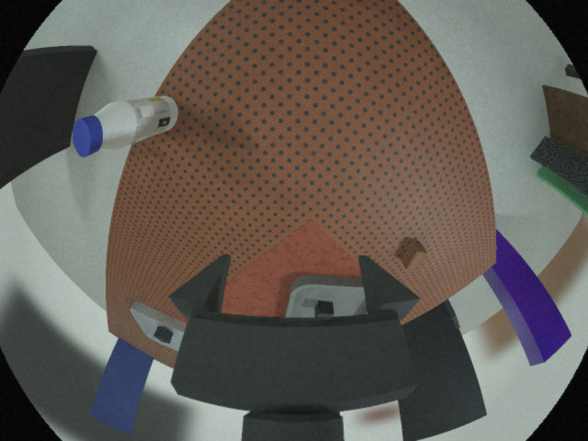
| depth to the tray at [338, 298] | 33 cm |
| depth to the cube at [163, 334] | 46 cm |
| depth to the bottle at [124, 124] | 10 cm |
| depth to the block at [323, 309] | 32 cm |
| depth to pixel [262, 239] | 26 cm |
| depth to pixel [416, 186] | 21 cm |
